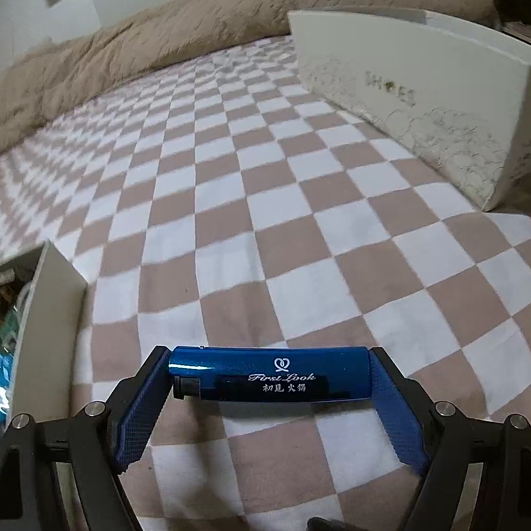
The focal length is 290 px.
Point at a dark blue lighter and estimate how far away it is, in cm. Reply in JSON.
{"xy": [272, 376], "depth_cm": 9.8}
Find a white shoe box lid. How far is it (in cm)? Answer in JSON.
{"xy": [429, 109], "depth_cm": 14.7}
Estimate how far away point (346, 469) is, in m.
0.087
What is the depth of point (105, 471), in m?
0.045
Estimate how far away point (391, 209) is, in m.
0.157
